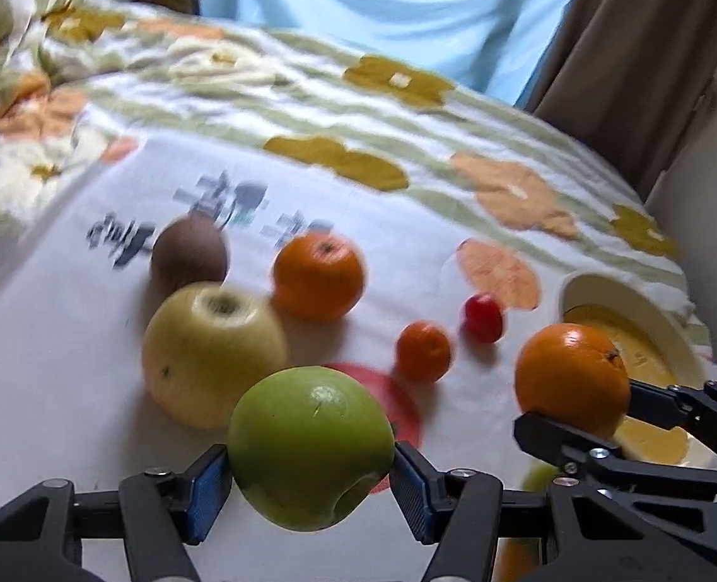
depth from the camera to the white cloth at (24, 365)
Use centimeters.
22 centimeters
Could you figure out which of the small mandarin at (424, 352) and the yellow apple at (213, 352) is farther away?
the small mandarin
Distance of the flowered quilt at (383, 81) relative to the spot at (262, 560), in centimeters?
115 centimeters
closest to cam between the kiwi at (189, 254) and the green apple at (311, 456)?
the green apple
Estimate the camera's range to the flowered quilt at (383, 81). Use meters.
1.12 meters
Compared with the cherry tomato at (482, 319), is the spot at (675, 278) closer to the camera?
no
